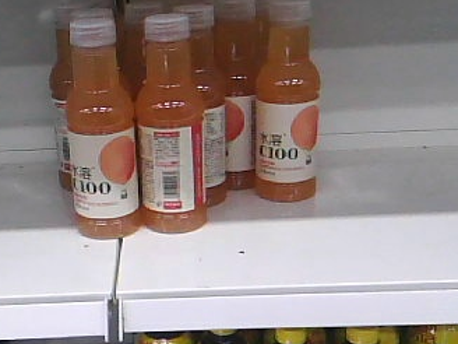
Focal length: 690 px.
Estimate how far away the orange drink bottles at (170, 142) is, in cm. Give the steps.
True size ≈ 19.7 cm
Endpoints: (165, 14), (174, 232)
Size in the image = √((174 − 165)² + (232 − 14)²) = 218 px
Distance = focal length × true size / size in the image = 690 × 19.7 / 218 = 62.4 cm
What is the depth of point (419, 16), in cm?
79.1
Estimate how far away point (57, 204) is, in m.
0.738
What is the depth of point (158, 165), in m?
0.632
